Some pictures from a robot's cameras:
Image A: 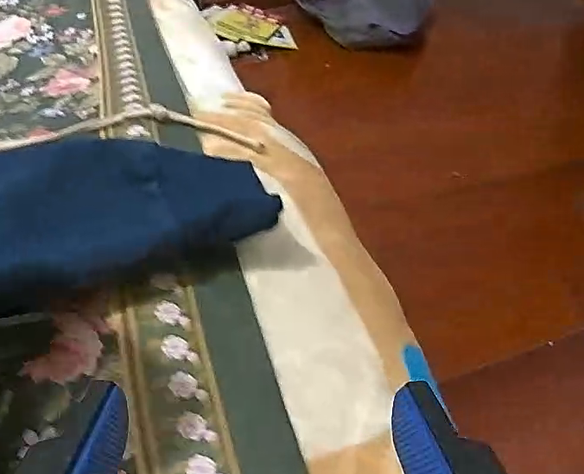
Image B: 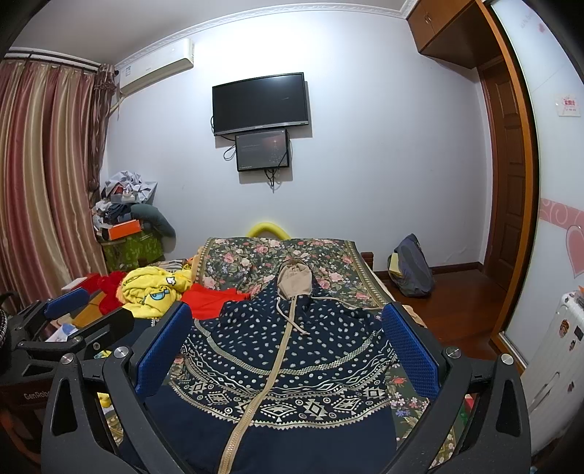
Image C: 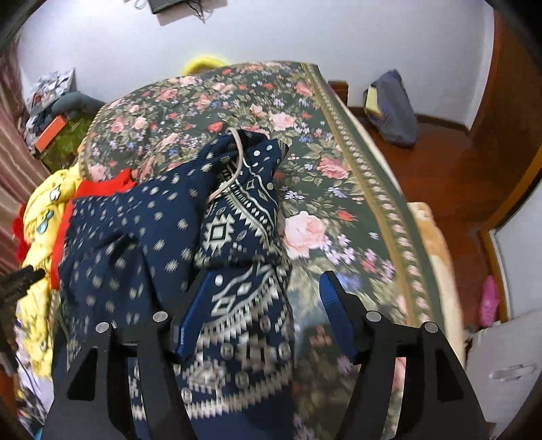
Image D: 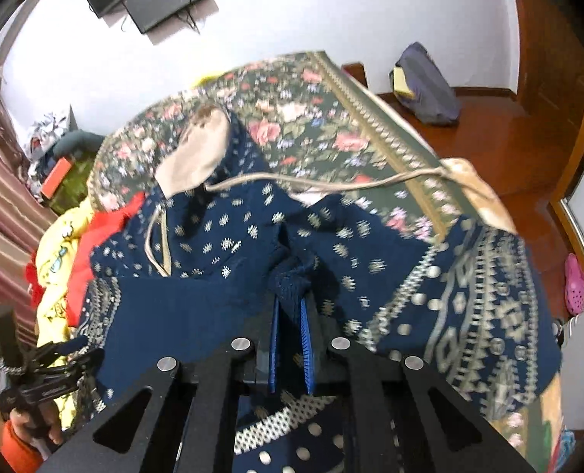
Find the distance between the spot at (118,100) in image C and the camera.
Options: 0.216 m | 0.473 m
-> 0.473 m
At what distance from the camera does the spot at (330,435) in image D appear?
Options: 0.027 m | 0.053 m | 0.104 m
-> 0.104 m
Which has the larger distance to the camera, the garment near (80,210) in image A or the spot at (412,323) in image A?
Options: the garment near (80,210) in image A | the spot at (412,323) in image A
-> the spot at (412,323) in image A
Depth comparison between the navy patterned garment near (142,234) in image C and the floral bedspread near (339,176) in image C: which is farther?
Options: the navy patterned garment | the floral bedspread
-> the floral bedspread
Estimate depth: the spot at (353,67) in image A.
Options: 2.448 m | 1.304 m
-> 1.304 m
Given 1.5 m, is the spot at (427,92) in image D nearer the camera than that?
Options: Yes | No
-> Yes
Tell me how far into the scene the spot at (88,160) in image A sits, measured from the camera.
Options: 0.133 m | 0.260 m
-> 0.260 m
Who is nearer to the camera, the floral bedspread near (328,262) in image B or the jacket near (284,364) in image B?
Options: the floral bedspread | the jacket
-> the jacket
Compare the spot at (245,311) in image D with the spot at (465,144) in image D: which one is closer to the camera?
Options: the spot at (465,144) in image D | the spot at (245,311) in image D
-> the spot at (245,311) in image D
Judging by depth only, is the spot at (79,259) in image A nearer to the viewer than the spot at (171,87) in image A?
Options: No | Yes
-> Yes
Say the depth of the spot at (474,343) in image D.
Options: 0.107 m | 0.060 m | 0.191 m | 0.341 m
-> 0.107 m
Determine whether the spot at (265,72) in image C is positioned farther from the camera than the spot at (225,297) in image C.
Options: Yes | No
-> Yes
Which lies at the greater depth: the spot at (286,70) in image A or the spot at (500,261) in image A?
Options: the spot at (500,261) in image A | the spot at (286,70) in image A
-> the spot at (286,70) in image A
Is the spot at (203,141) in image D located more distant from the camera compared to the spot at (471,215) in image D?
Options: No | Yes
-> Yes
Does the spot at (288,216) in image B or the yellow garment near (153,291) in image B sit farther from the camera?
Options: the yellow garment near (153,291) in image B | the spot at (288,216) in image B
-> the spot at (288,216) in image B
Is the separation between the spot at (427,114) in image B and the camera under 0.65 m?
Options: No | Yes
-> No
